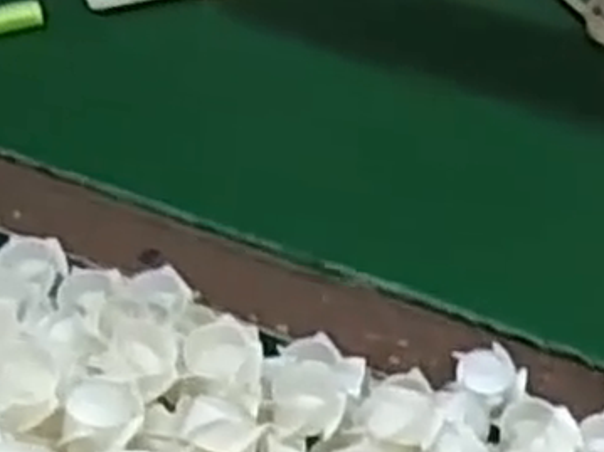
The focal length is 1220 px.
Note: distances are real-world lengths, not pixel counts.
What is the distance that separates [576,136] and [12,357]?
1.405 ft

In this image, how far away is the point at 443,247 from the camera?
2.484ft

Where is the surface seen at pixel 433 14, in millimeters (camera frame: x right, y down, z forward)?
(82, -134, 762)

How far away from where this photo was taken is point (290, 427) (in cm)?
47.4

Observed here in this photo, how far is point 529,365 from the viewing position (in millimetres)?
520

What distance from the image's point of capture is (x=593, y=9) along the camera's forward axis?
0.70m

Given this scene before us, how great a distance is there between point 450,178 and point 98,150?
214 millimetres

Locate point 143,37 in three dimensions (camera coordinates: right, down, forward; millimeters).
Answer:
(-94, -113, 739)

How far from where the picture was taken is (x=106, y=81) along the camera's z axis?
2.344ft

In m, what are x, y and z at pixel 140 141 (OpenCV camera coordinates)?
(-0.089, -0.047, 0.693)

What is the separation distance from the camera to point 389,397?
0.46 m

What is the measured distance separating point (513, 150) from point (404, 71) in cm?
8.7

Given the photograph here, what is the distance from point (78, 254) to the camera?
59.1 centimetres

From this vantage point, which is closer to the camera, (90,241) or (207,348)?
(207,348)

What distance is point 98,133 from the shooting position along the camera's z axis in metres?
0.69

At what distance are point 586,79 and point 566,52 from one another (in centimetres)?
2.2

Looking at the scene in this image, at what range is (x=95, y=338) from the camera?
1.578ft

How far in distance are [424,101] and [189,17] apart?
15.2 centimetres

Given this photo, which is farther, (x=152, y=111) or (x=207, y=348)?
(x=152, y=111)

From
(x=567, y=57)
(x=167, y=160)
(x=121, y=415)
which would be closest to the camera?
(x=121, y=415)

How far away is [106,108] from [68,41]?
59mm

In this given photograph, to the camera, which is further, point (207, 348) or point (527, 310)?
point (527, 310)

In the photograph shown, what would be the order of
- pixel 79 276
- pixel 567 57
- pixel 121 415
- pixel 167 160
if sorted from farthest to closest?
pixel 567 57 > pixel 167 160 > pixel 79 276 > pixel 121 415
